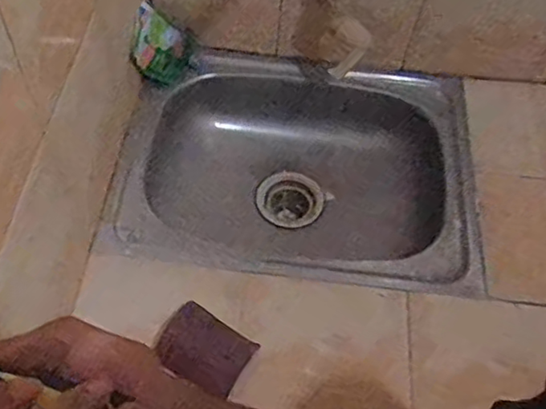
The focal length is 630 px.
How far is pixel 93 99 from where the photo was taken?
867 mm

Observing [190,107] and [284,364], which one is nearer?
[284,364]

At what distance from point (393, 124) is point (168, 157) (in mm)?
359

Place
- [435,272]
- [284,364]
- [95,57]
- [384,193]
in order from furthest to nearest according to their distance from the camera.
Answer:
[384,193] → [95,57] → [435,272] → [284,364]

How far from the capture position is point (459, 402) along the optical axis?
68.7cm

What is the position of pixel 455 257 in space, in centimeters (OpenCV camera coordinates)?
(23.0, 6.6, 79.9)

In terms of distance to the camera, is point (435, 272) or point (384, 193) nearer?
point (435, 272)

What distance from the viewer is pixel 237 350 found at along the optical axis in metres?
0.719

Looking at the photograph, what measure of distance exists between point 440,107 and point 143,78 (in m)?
0.452

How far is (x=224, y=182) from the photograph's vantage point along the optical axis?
1025mm

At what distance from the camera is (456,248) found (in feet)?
2.637

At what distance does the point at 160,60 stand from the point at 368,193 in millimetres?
385

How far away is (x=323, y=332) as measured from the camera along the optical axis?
0.736 m

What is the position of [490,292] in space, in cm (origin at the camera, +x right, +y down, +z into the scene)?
(26.6, 10.7, 77.8)

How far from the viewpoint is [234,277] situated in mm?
777

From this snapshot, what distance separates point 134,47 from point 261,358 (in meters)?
0.485

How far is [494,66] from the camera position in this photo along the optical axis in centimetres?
97.1

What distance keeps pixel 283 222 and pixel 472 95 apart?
13.93 inches

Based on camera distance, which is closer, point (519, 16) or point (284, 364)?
point (284, 364)

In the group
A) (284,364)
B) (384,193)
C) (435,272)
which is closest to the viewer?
(284,364)

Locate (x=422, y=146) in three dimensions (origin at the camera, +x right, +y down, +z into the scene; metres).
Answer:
(0.228, -0.089, 0.965)

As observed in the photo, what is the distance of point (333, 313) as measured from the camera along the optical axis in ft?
2.454

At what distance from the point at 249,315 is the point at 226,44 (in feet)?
1.486
